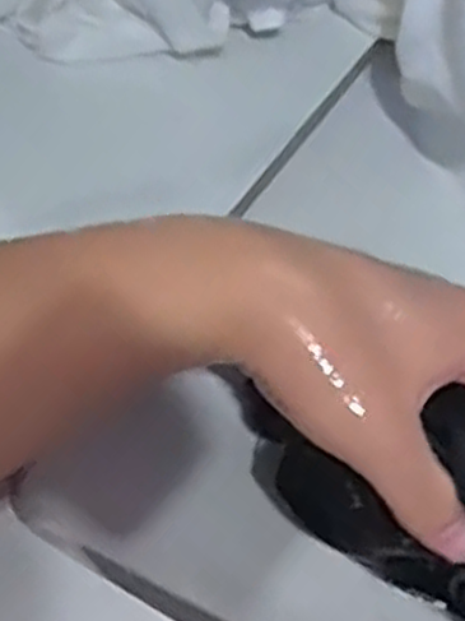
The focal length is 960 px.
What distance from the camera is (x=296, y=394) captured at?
31.2 cm

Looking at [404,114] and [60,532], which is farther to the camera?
[404,114]

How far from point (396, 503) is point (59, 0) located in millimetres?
271

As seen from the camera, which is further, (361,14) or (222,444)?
(361,14)

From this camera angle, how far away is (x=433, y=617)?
386mm

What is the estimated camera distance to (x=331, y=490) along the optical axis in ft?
1.138

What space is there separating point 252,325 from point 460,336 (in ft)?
0.248

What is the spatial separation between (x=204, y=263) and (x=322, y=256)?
0.041 metres

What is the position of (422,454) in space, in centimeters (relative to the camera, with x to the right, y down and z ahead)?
(6.3, 4.8, 31.8)

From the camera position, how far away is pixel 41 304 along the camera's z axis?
281 millimetres

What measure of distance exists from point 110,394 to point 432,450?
109 millimetres

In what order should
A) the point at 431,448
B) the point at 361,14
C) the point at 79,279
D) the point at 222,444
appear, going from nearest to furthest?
the point at 79,279
the point at 431,448
the point at 222,444
the point at 361,14

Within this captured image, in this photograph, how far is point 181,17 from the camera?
42.6 centimetres

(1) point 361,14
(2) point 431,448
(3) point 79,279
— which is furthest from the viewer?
(1) point 361,14

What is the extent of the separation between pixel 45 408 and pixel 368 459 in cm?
10.7

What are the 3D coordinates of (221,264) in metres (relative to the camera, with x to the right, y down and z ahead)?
(-0.004, -0.014, 0.297)

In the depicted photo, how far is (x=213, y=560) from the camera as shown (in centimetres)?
37.6

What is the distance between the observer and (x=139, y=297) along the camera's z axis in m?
0.290

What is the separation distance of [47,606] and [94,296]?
9.3cm

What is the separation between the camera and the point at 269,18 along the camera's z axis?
0.440 metres

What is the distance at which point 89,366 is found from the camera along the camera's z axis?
29.3 cm

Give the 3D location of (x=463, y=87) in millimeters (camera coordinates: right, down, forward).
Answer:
(100, -96, 412)
